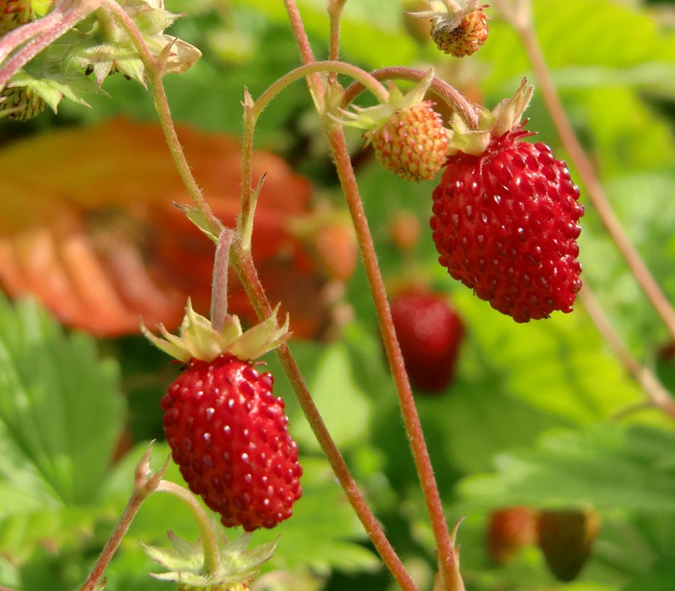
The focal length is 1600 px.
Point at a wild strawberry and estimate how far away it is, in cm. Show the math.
Pixel: (510, 219)
Edge pixels: (488, 114), (530, 318)
Apparent span = sqrt((530 - 488)^2 + (318 - 114)^2) = 208 px
Actual span ≈ 1.7 cm
Distance = focal length * actual span / apparent span = 1600 * 1.7 / 208 = 13.1 cm
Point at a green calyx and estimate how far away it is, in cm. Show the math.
Pixel: (220, 338)
Edge pixels: (149, 339), (288, 336)
Apparent span = sqrt((288 - 149)^2 + (339 - 336)^2) = 139 px
Actual span ≈ 1.1 cm
Distance = focal length * actual span / apparent span = 1600 * 1.1 / 139 = 12.7 cm
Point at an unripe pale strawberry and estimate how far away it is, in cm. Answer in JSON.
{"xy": [405, 133], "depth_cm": 12.9}
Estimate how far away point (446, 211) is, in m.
0.136
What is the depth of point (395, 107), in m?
0.132
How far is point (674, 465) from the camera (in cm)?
19.9
